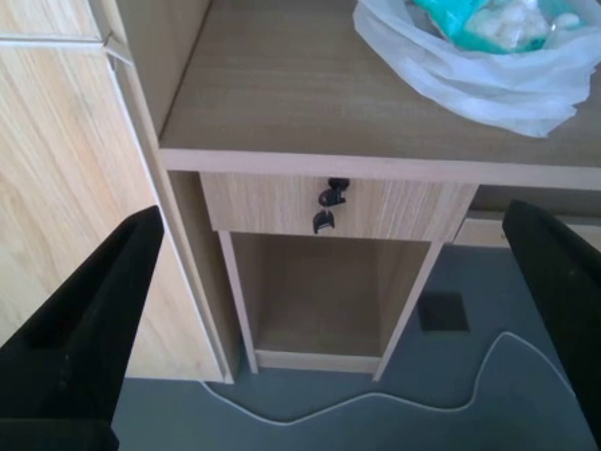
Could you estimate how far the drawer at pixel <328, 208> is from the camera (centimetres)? 49.0 centimetres
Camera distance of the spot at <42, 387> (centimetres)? 6.9 centimetres
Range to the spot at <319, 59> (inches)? 20.5 inches
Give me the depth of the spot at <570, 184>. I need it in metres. 0.430 metres
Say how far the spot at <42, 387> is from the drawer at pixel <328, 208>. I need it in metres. 0.430 metres
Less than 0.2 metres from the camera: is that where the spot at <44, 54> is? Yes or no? no
